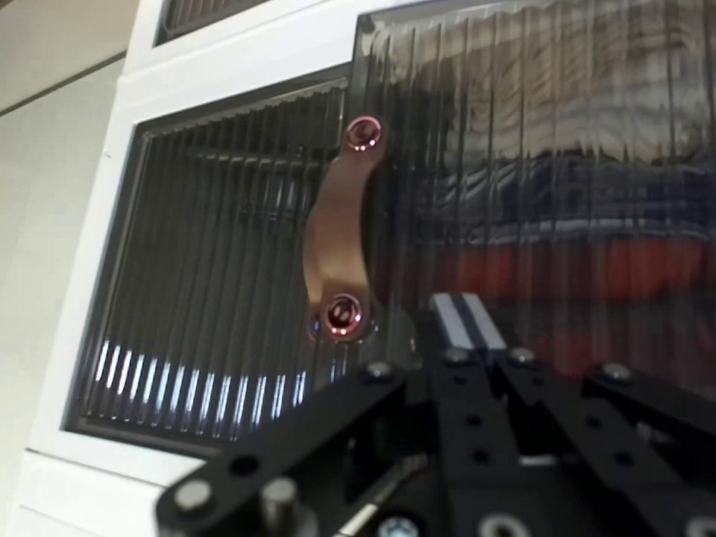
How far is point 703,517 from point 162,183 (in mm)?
345

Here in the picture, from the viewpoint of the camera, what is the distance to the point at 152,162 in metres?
0.370

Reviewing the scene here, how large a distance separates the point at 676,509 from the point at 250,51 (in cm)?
33.3

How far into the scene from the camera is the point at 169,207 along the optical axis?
1.142 feet

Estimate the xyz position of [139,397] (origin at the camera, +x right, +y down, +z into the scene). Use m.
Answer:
(-0.124, 0.073, 0.309)

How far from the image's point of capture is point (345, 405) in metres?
0.107

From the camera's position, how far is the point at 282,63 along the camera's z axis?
325 mm

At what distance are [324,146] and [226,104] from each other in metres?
0.089

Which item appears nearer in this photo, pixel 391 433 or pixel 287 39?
pixel 391 433

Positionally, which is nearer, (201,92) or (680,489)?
(680,489)

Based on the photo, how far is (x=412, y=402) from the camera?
120 millimetres

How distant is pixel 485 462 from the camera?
8.7cm

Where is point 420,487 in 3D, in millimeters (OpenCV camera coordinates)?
(10, 37, 91)

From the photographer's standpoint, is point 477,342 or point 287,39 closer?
point 477,342

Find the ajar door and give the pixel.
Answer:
(584, 150)

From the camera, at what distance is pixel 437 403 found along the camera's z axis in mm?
107

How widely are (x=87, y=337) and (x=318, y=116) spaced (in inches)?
8.02

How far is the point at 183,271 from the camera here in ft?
1.067
